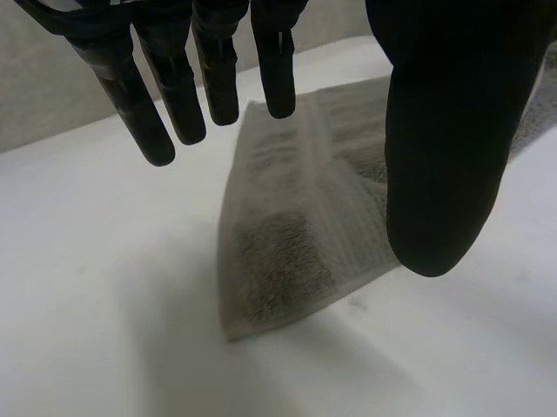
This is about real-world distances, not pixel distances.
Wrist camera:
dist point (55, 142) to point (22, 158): 0.058 m
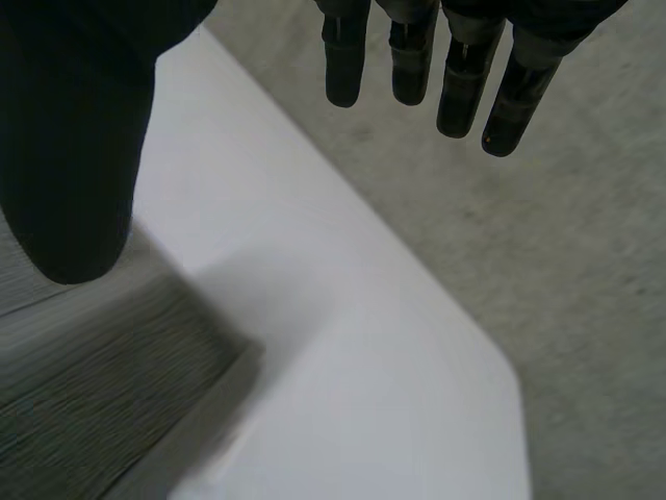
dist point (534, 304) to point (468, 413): 0.241 m
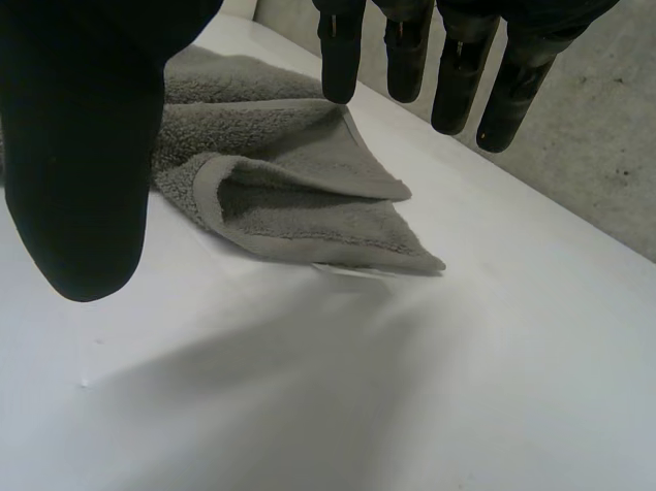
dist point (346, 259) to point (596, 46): 0.460 m
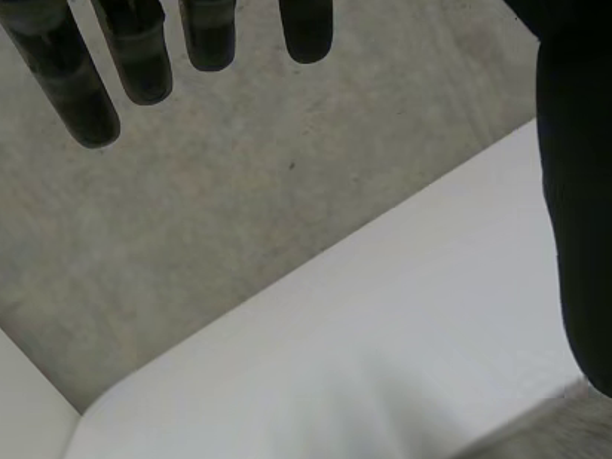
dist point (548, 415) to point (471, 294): 0.145 m
